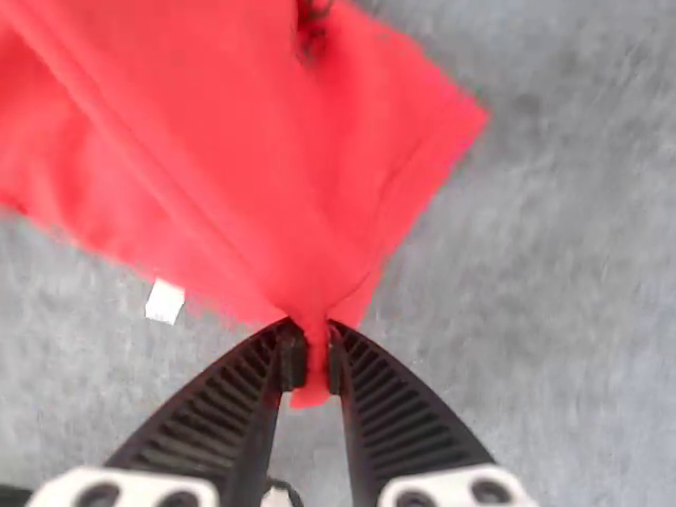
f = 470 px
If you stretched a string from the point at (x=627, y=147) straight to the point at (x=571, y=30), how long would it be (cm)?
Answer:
6.0
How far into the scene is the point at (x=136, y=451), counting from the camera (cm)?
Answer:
8.1
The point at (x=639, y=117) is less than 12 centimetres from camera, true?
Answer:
no
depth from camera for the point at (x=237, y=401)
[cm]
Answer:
9.7
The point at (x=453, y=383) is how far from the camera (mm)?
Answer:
261
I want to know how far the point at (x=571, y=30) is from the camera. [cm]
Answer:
20.5
